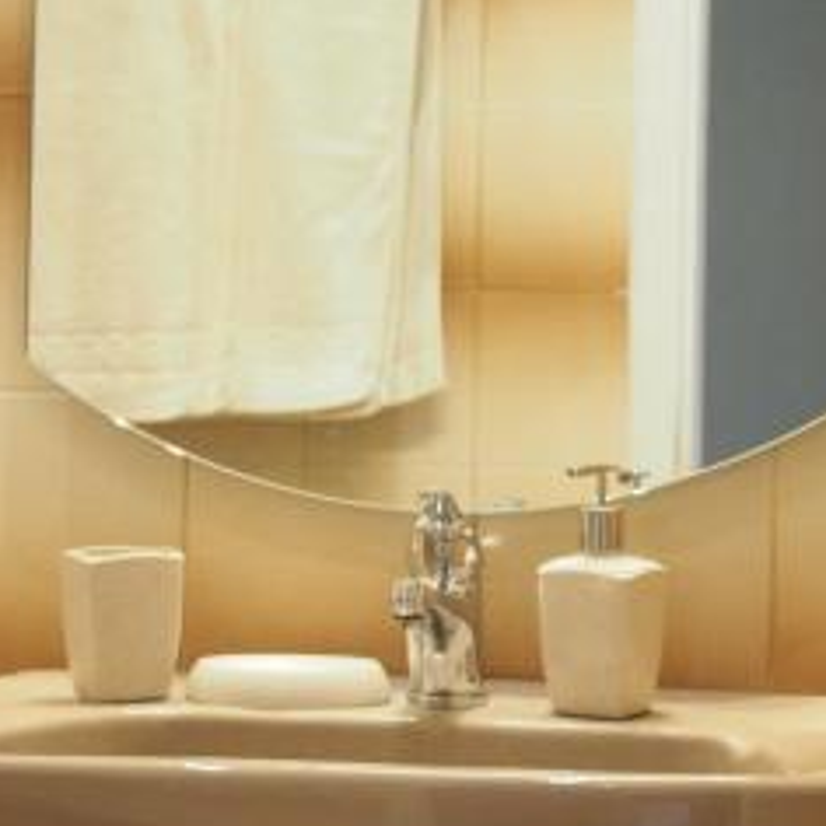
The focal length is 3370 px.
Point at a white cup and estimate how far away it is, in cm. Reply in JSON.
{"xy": [120, 621], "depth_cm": 218.1}
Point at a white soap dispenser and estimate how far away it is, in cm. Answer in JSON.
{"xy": [600, 614], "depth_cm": 213.5}
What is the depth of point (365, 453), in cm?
233.4
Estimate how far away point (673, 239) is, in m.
2.295
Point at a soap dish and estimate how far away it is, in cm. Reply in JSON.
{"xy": [288, 680], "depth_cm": 217.3}
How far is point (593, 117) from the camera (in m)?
2.313
